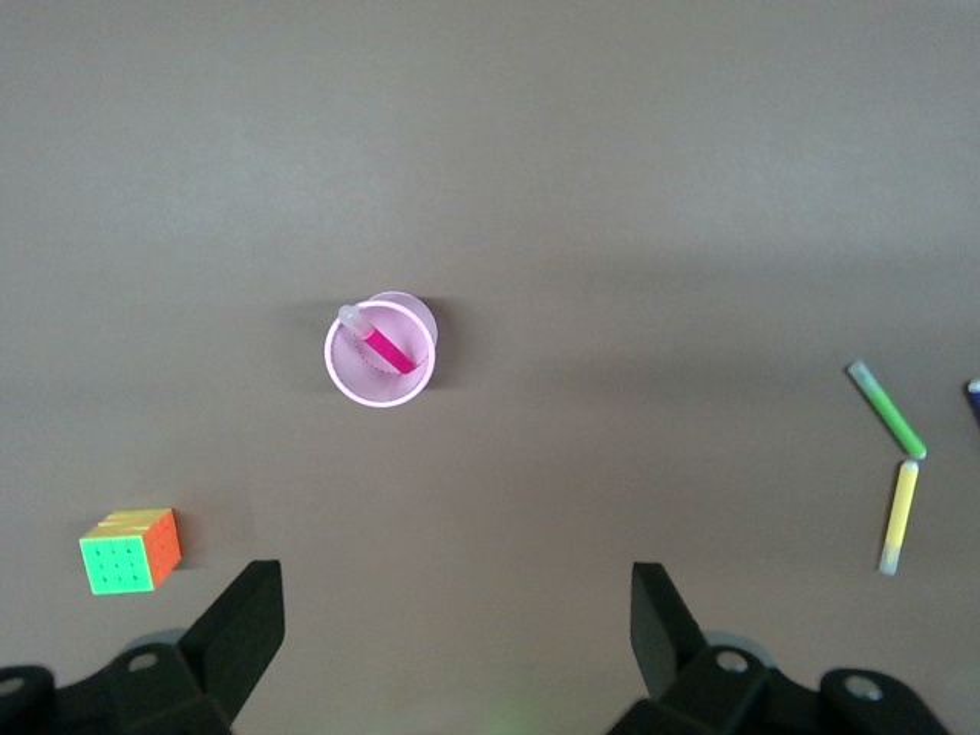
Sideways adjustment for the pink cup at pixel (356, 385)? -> left 4.4 inches
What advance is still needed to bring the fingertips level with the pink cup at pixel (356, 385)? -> 14.2 inches
